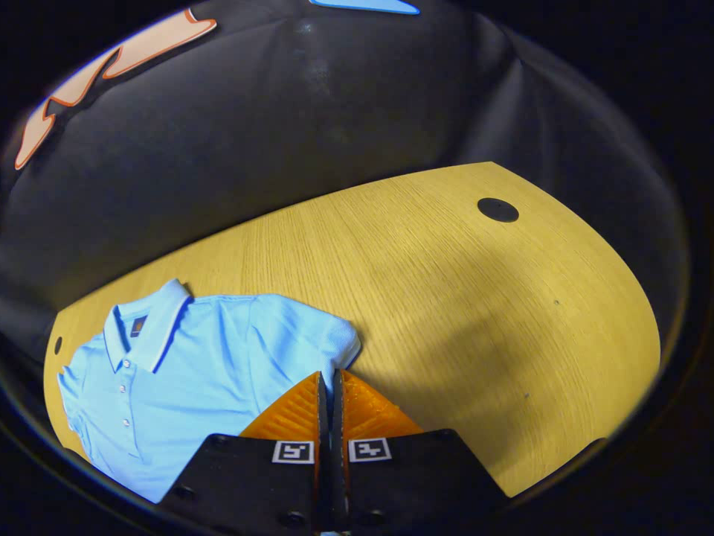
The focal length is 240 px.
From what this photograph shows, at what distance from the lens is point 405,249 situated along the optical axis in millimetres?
228

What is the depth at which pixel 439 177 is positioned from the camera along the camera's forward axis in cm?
32.5

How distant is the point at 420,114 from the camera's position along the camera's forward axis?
0.265 meters

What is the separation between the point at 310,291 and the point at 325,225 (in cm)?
10.2

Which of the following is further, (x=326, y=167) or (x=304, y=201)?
(x=304, y=201)

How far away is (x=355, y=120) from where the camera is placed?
9.77 inches

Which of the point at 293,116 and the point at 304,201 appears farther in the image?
the point at 304,201

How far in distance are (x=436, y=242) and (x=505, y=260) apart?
0.248 ft

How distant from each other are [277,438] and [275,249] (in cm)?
21.9

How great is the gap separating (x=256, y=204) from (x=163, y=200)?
0.134 metres

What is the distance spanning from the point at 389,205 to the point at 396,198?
19mm

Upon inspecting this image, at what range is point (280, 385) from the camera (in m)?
0.142

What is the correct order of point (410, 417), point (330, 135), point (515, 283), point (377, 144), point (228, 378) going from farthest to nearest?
point (377, 144) > point (330, 135) > point (515, 283) > point (228, 378) > point (410, 417)

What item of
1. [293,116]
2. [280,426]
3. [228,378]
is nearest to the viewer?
[280,426]

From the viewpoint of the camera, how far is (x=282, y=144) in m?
0.240

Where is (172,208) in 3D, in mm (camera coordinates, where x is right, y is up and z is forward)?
(-240, 94, 235)

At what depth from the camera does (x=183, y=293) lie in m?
0.212

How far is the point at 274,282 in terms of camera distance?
218 millimetres

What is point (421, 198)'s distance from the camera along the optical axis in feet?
0.947

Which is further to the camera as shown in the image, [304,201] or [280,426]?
[304,201]

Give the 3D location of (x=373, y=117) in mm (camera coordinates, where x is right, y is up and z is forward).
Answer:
(29, 222, 251)

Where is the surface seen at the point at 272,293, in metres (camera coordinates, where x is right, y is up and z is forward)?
(-0.075, -0.026, 0.201)

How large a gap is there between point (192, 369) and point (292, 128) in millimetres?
310
